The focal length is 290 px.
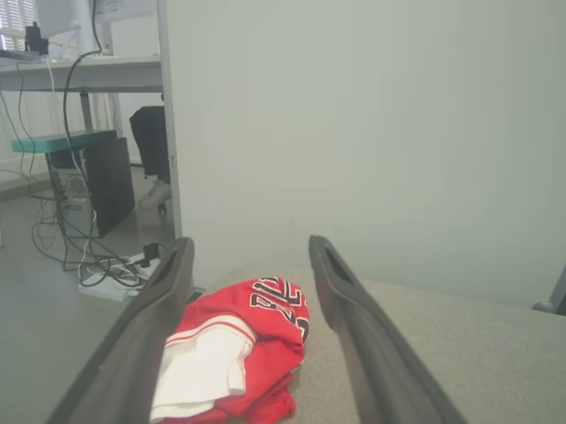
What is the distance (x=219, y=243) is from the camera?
0.861 m

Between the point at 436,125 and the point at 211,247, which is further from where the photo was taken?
the point at 211,247

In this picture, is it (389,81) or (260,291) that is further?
(389,81)

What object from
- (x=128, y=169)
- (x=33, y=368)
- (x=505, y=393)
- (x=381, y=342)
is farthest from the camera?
(x=128, y=169)

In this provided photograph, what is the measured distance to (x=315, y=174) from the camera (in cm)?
72.9

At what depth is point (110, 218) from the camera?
61.01 inches

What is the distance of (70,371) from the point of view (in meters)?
0.683

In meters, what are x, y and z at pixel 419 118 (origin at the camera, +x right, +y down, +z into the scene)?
(0.287, -0.198, 0.643)

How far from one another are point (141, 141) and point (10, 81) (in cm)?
60.1

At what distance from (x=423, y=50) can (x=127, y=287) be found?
3.668 feet

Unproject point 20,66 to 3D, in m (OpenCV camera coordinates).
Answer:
(-0.843, -0.474, 0.851)

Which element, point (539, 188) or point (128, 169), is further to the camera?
point (128, 169)

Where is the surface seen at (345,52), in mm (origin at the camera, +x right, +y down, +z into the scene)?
(132, -337, 636)

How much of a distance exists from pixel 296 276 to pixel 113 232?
1429mm

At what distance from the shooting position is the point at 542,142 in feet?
1.982

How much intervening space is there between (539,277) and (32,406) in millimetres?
1221

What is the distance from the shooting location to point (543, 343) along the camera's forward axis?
367 mm

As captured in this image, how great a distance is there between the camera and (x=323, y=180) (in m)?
0.729

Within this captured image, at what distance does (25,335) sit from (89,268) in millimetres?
362

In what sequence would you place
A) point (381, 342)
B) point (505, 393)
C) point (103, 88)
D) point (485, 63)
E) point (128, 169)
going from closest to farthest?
point (381, 342), point (505, 393), point (485, 63), point (103, 88), point (128, 169)

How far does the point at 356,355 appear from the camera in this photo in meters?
0.066

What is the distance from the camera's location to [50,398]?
61.3 cm
